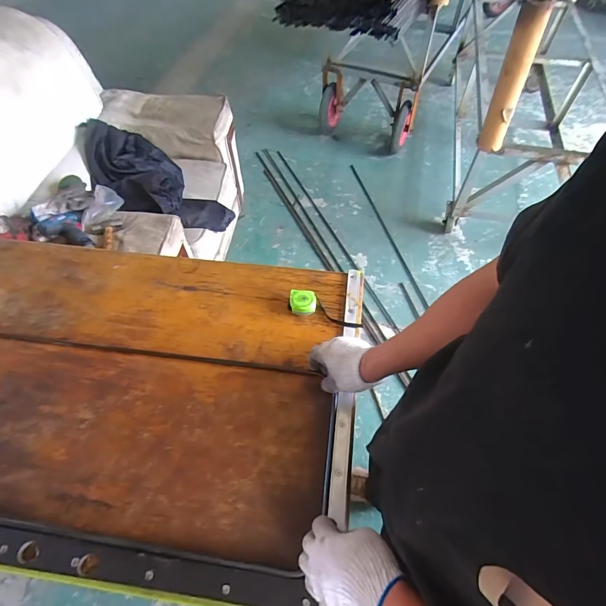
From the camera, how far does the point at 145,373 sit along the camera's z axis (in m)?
0.733

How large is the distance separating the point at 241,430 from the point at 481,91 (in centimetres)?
184.4

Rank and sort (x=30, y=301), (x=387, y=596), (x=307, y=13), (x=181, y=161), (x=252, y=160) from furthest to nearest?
(x=252, y=160) > (x=181, y=161) > (x=307, y=13) > (x=30, y=301) > (x=387, y=596)

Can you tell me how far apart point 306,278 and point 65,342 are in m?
0.541

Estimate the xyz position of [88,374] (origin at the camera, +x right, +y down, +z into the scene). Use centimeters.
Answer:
(-43.8, 14.6, 73.8)

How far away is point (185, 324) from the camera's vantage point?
0.795 m

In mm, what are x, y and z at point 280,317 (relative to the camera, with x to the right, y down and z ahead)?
(-49, 32, 792)

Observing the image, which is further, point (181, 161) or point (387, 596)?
point (181, 161)

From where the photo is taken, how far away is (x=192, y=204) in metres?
1.510

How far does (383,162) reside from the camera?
2.225 m

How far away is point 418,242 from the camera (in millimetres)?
1888

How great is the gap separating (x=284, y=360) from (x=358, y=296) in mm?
218

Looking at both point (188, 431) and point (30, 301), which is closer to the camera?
point (188, 431)

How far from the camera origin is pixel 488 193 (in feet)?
5.479

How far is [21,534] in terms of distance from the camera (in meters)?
0.578

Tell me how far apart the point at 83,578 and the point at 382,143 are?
97.80 inches

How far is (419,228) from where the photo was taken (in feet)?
6.406

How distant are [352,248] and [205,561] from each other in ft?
5.006

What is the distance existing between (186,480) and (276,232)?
57.93 inches

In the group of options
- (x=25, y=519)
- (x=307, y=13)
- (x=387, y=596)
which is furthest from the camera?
(x=307, y=13)

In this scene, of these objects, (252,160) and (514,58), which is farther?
(252,160)

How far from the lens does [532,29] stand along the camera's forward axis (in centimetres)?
111.2

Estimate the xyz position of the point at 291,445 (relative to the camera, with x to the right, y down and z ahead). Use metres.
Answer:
(-0.021, 0.256, 0.650)
